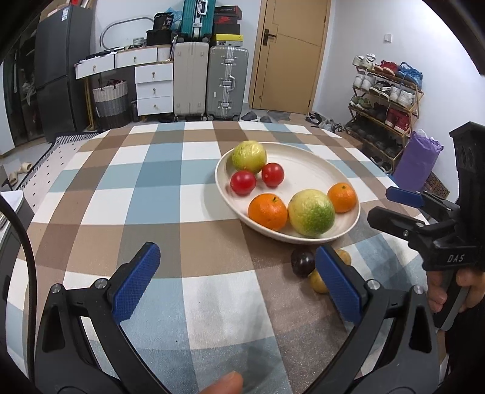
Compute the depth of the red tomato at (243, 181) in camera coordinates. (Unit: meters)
0.245

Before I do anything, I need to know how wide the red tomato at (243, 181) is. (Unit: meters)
0.035

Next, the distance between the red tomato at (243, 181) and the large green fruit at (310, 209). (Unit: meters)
0.097

